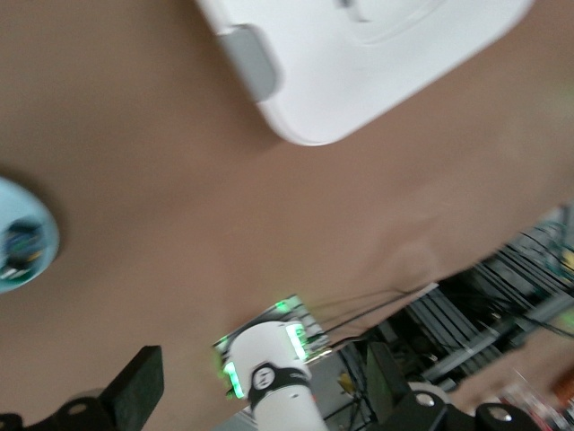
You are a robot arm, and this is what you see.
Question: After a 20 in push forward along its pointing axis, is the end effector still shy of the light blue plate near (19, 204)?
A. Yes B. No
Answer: B. No

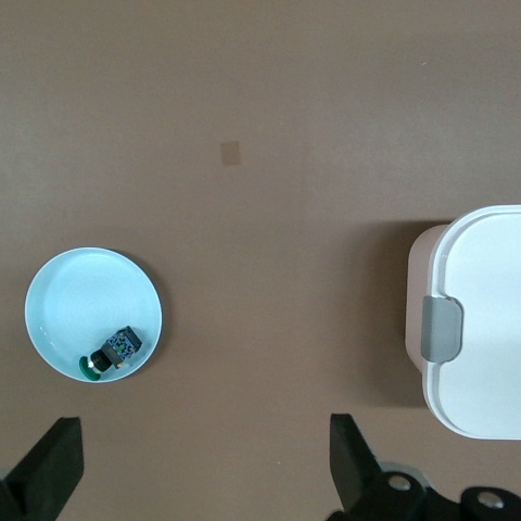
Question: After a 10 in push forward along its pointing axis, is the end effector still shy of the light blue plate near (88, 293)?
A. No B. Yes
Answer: B. Yes

